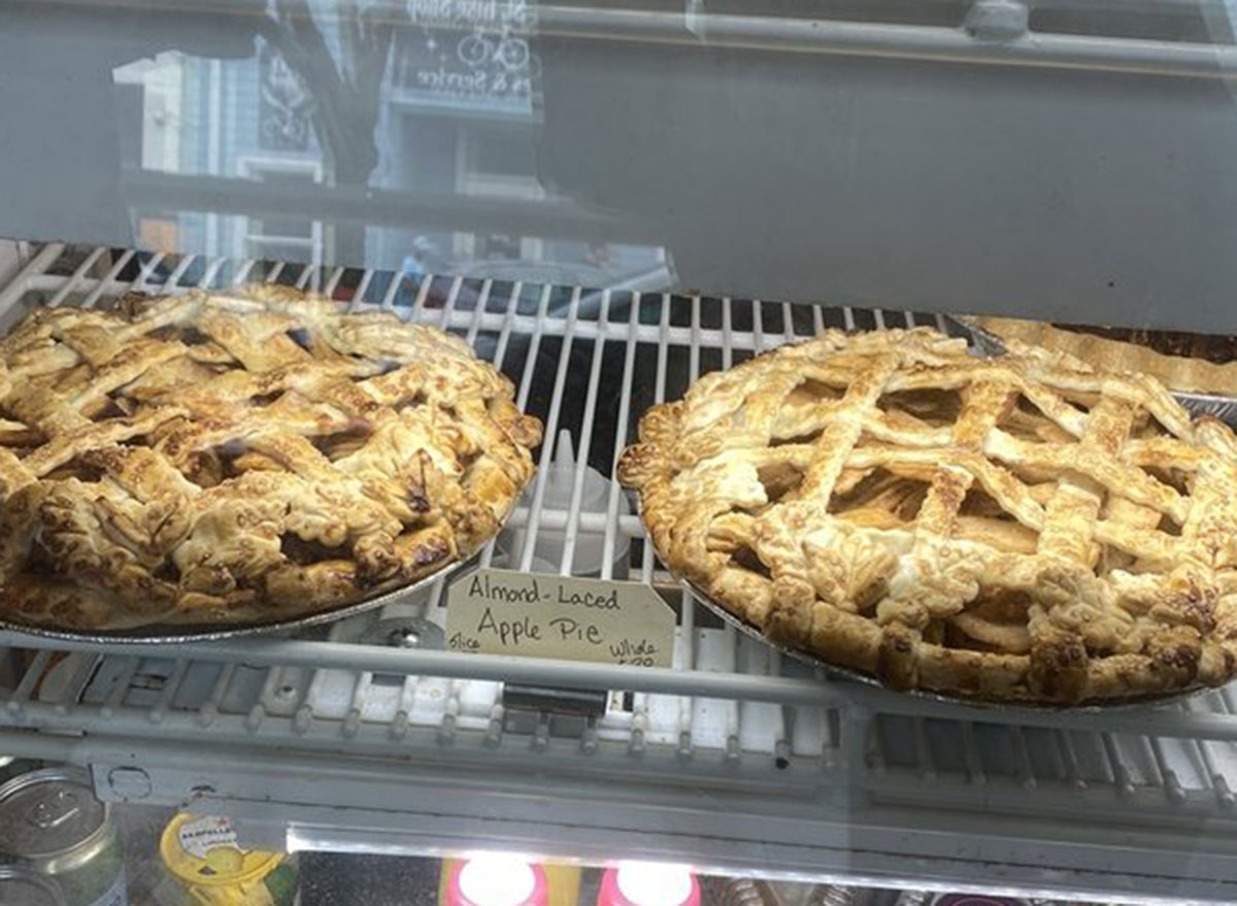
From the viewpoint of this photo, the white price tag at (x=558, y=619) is 78.3 centimetres away.
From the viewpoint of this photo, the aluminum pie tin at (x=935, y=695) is 77.8 centimetres away.
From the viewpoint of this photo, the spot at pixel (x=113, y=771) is 82.1 centimetres away.
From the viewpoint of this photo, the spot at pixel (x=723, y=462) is 88.3 centimetres away.
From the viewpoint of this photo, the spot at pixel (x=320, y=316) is 97.4 centimetres away.
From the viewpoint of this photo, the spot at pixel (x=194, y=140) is 68.9 centimetres away.
